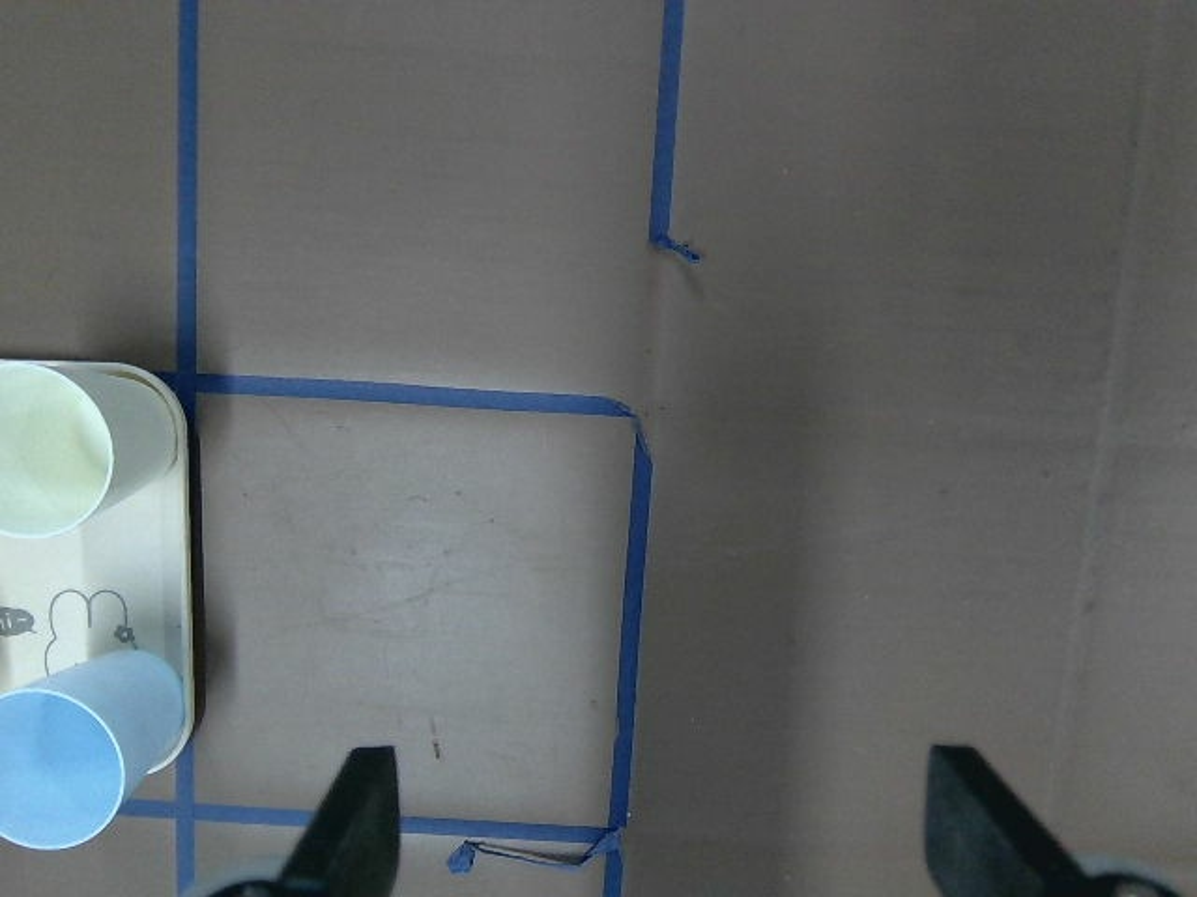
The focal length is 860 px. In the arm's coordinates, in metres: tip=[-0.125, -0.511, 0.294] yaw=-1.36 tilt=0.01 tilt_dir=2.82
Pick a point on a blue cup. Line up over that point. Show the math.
Blue cup: at (66, 778)
Going straight down, the gripper lands at: (630, 495)
Offset right in the picture ~ -0.283 m
Offset up in the picture ~ -0.135 m
Picture right, in the arm's axes = (cos(yaw), sin(yaw)) = (cos(-1.36), sin(-1.36)) = (0.209, -0.978)
Picture up, in the arm's axes = (-sin(yaw), cos(yaw)) = (0.978, 0.209)
Move = offset right * picture right + offset up * picture up = -0.283 * (0.209, -0.978) + (-0.135) * (0.978, 0.209) = (-0.191, 0.249) m
New position = tip + move = (-0.125, -0.511) + (-0.191, 0.249) = (-0.316, -0.262) m
Distance to move = sqrt((-0.191)**2 + 0.249**2) = 0.314 m
Lined up to begin with (within 0.02 m)? 0.314 >= 0.02, so no
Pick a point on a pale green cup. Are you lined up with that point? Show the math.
Pale green cup: at (47, 449)
Going straight down, the gripper lands at: (630, 495)
Offset right in the picture ~ -0.306 m
Offset up in the picture ~ 0.027 m
Picture right, in the arm's axes = (cos(yaw), sin(yaw)) = (cos(-1.36), sin(-1.36)) = (0.209, -0.978)
Picture up, in the arm's axes = (-sin(yaw), cos(yaw)) = (0.978, 0.209)
Move = offset right * picture right + offset up * picture up = -0.306 * (0.209, -0.978) + 0.027 * (0.978, 0.209) = (-0.038, 0.305) m
New position = tip + move = (-0.125, -0.511) + (-0.038, 0.305) = (-0.163, -0.206) m
Distance to move = sqrt((-0.038)**2 + 0.305**2) = 0.307 m
Lined up (within 0.02 m)? 0.307 >= 0.02, so no
